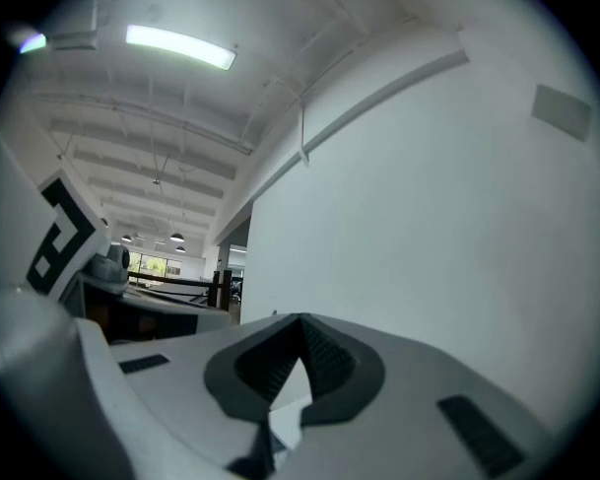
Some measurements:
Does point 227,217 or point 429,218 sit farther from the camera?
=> That would be point 227,217.
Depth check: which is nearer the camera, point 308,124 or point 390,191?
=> Looks like point 390,191.
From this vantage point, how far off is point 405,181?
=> Maybe 462 mm.
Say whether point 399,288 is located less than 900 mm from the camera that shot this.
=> yes
